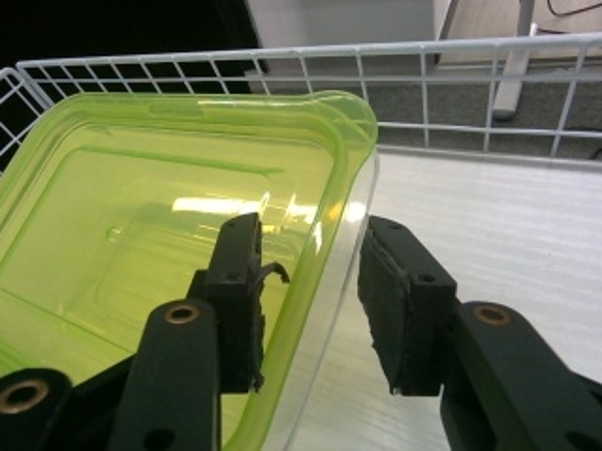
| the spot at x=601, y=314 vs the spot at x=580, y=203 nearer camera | The spot at x=601, y=314. |
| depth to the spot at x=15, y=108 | 992 millimetres. |
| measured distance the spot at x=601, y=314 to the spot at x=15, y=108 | 1233 millimetres. |
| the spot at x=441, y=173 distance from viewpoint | 180 millimetres. |
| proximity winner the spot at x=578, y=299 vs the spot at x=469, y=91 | The spot at x=578, y=299. |
